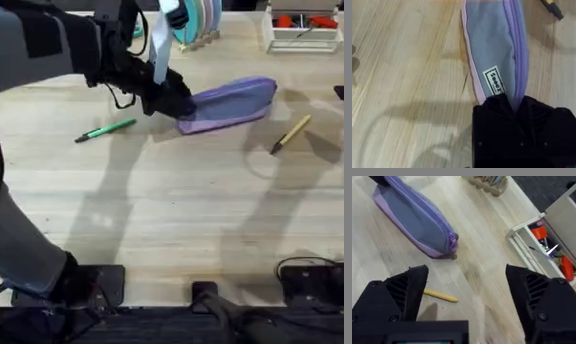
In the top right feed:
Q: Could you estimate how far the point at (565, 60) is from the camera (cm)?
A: About 28.3cm
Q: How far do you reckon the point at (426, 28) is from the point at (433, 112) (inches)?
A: About 5.5in
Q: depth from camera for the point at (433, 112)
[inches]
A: About 9.8in
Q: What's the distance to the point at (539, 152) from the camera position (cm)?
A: About 9.1cm
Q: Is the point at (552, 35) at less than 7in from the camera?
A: No
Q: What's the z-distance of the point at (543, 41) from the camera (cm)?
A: About 28.9cm
